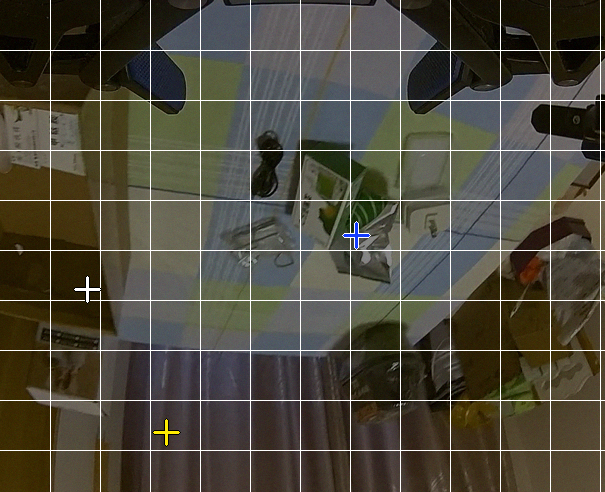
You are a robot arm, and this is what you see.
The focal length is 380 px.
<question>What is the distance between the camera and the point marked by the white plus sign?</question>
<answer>Approx. 45.0cm.</answer>
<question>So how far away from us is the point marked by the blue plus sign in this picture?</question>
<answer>Approx. 44.6cm.</answer>
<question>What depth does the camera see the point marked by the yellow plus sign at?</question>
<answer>Approx. 137.4cm.</answer>
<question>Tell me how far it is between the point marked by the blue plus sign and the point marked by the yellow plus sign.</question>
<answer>Approx. 136.2cm.</answer>
